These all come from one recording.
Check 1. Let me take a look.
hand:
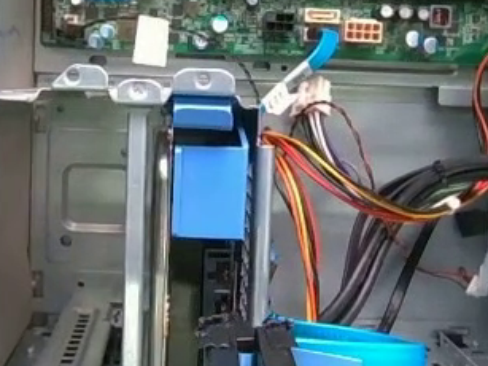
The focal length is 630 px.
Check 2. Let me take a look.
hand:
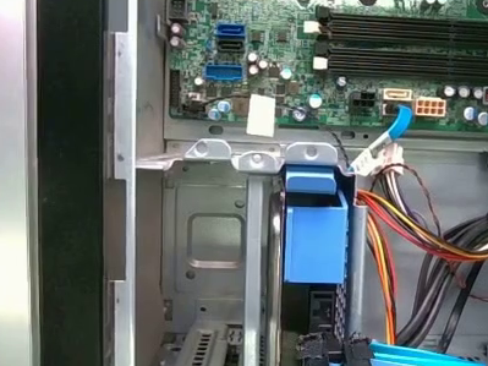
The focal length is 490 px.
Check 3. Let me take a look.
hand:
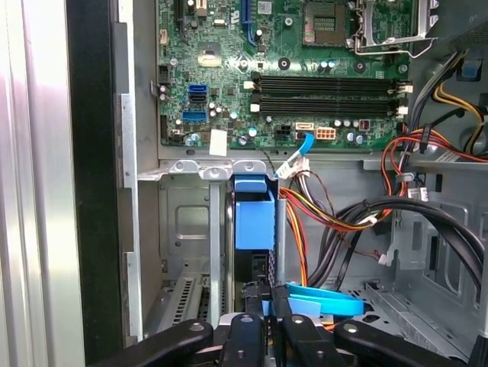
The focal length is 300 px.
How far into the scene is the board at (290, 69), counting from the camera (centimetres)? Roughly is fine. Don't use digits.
Thirty centimetres
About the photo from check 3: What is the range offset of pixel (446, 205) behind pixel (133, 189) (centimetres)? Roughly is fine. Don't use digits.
Ten centimetres
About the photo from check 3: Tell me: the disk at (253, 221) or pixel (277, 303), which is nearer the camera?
Pixel (277, 303)
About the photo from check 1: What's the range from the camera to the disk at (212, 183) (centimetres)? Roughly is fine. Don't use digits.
Eighteen centimetres
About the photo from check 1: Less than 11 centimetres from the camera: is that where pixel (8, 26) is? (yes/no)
No
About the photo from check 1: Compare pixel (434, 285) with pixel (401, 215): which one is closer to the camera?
Pixel (401, 215)
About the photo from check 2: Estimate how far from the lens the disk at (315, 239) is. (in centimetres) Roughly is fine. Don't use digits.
Seventeen centimetres
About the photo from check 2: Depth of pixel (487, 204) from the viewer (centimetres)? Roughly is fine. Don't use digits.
Thirty-two centimetres
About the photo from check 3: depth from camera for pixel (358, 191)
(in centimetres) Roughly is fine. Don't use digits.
Thirty-three centimetres
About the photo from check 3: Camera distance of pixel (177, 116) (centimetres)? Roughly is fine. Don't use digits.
Thirty centimetres
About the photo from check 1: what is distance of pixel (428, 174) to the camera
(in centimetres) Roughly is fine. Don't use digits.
Thirty centimetres
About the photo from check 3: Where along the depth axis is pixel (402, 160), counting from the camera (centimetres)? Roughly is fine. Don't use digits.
Thirty centimetres
